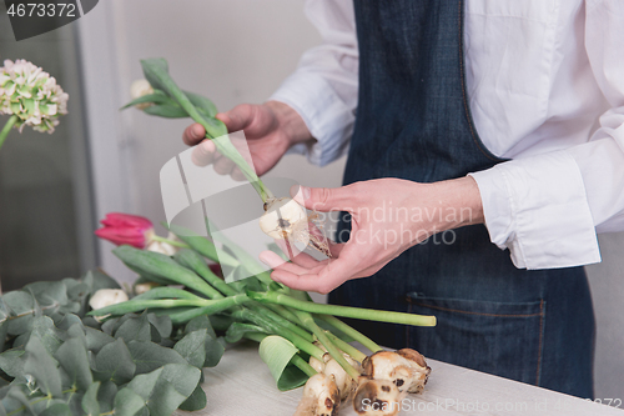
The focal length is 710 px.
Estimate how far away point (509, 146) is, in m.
0.693
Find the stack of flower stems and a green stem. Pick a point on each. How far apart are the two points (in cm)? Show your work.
Stack of flower stems: at (248, 305), depth ≈ 66.6 cm
Green stem: at (345, 311), depth ≈ 61.2 cm
Difference across the image ≈ 8.8 cm
Depth difference = 66.6 - 61.2 = 5.4 cm
Straight-line distance = √(difference across the image² + depth difference²) = √(8.8² + 5.4²) = 10.3 cm
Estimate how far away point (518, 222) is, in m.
0.628
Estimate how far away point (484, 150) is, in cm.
69.3
